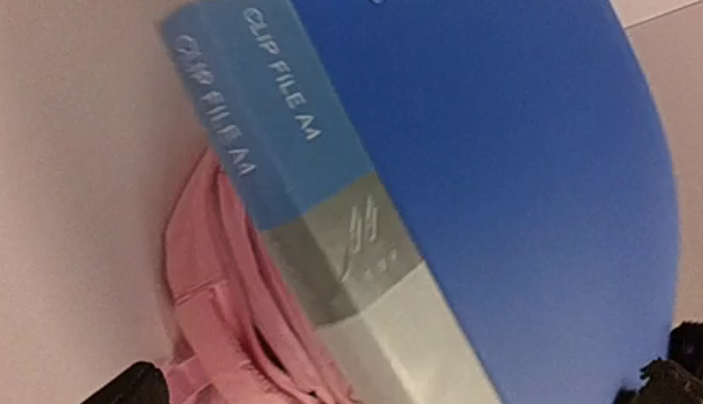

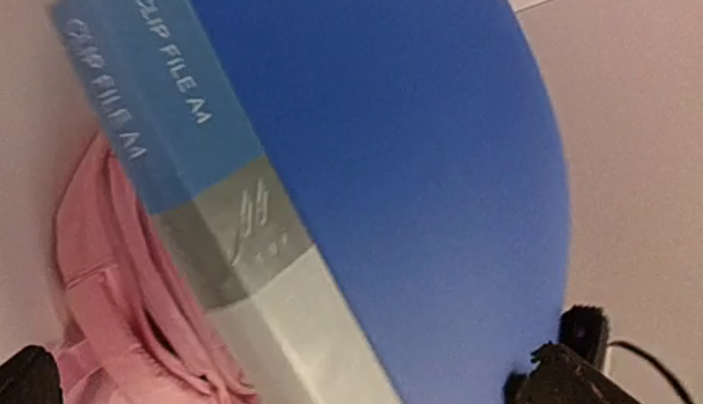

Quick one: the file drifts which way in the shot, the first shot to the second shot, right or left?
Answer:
left
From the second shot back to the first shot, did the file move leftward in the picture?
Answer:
no
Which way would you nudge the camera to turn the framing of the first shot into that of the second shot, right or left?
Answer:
right
